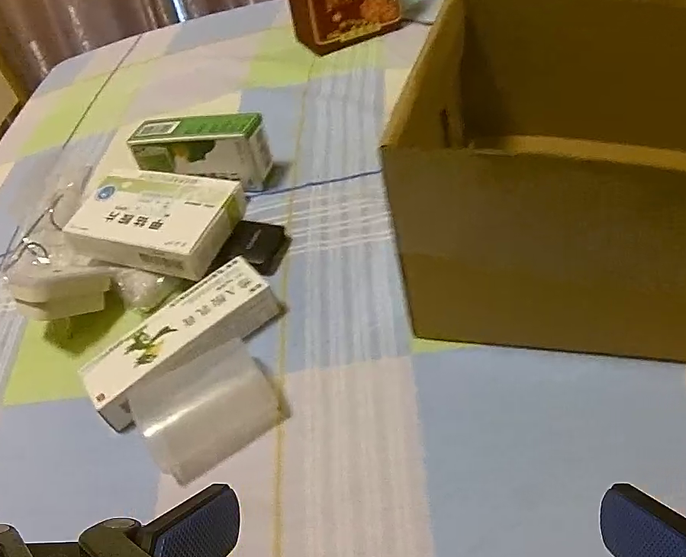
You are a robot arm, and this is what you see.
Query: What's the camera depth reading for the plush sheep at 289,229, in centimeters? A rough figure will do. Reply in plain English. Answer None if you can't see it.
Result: None
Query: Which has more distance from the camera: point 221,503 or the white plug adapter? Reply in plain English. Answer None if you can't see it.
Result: It would be the white plug adapter.
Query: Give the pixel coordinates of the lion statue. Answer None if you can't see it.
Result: None
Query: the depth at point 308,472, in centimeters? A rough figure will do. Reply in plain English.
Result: 27 cm.
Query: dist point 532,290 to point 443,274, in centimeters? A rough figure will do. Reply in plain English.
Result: Approximately 4 cm.
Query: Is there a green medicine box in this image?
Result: yes
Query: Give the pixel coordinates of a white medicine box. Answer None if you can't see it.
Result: 154,221
